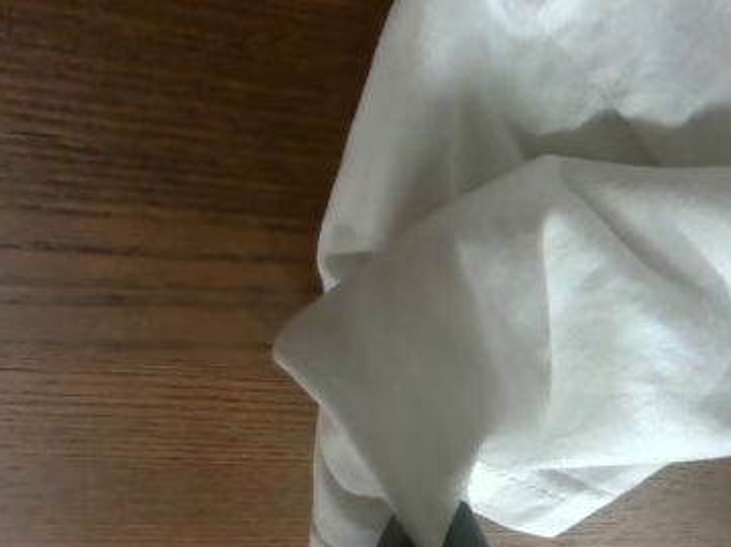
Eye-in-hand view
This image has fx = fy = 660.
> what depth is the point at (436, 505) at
Approximately 9 cm.
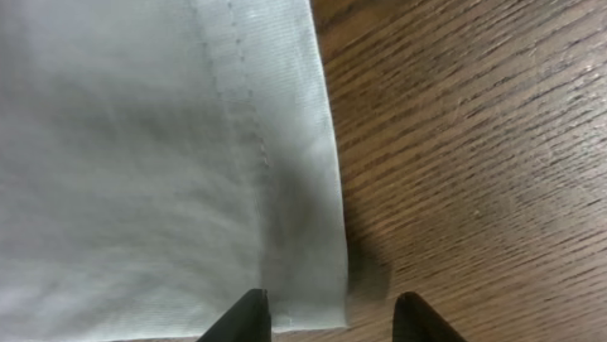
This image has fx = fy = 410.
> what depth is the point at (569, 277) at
Approximately 9 cm.
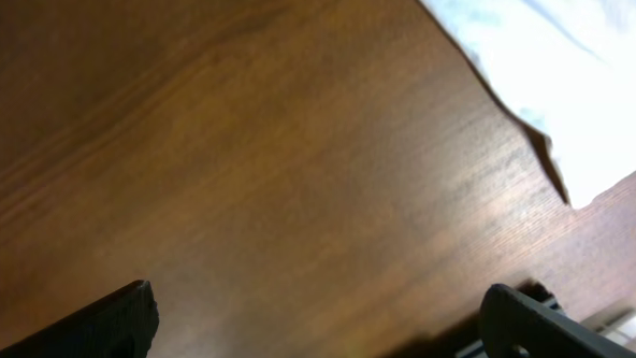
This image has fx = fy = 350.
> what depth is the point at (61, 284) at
Approximately 31 cm.
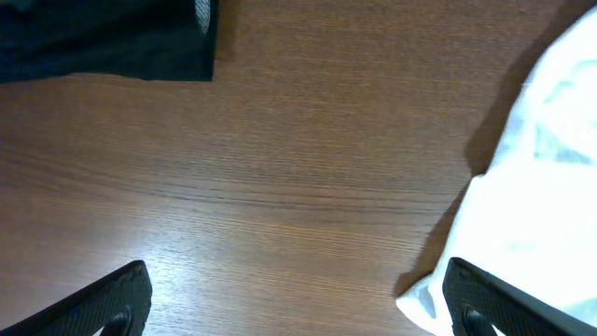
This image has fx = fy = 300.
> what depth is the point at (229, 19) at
Approximately 22 cm.
